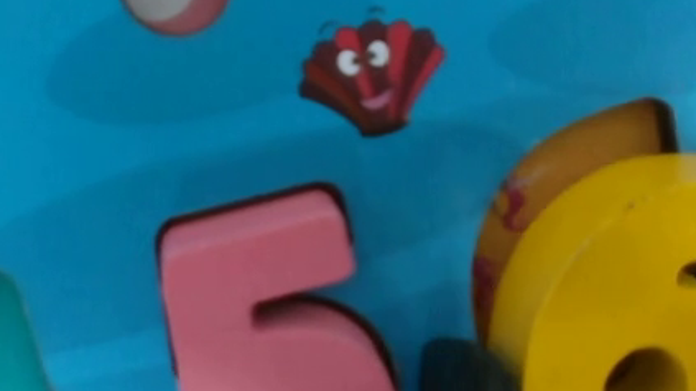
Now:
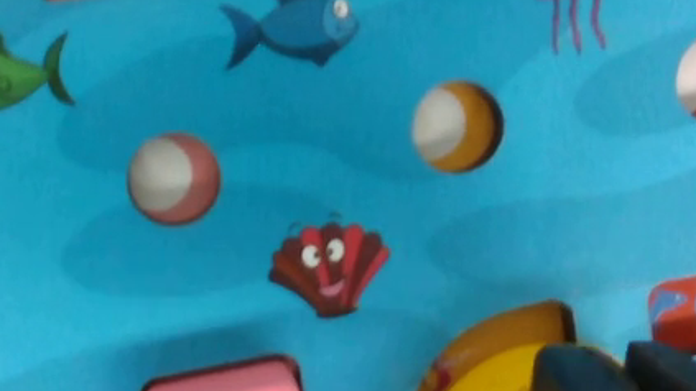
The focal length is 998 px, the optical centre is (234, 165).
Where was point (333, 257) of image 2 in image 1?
[375, 62]
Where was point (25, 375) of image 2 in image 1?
[18, 223]
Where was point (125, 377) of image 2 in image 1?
[137, 218]
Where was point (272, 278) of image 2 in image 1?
[303, 92]
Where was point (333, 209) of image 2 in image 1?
[373, 3]
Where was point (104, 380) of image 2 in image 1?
[111, 223]
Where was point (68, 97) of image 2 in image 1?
out of view
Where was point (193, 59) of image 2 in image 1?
out of view
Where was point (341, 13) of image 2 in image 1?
out of view
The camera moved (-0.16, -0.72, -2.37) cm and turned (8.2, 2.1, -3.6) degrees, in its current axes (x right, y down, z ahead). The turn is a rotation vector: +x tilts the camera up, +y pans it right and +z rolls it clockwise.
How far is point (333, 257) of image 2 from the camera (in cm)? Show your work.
Match in image 1: (375, 62)
Lens distortion: small
Corrected for the turn = (375, 62) rotated by (-8.2, -2.1, 3.6) degrees = (339, 213)
Shift in y = 213 - 257 = -44 px
Pixels from centre = 213 - 165 = 48 px
Depth = (focal length * move down - pixels from centre * move ahead) / shift = (998 * (-0.72) - 48 * (-2.37)) / (-44) = (-718.56 - (-113.76)) / (-44) = -604.8 / (-44) = 13.7 cm
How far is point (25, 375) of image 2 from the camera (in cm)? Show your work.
Match in image 1: (18, 223)
Lens distortion: small
Corrected for the turn = (18, 223) rotated by (-8.2, -2.1, 3.6) degrees = (-33, 354)
Shift in x = -33 - 25 = -58 px
Pixels from centre = -33 - 234 = -267 px
Depth = (focal length * move right - pixels from centre * move ahead) / shift = (998 * (-0.16) - (-267) * (-2.37)) / (-58) = (-159.68 - 632.79) / (-58) = -792.47 / (-58) = 13.7 cm
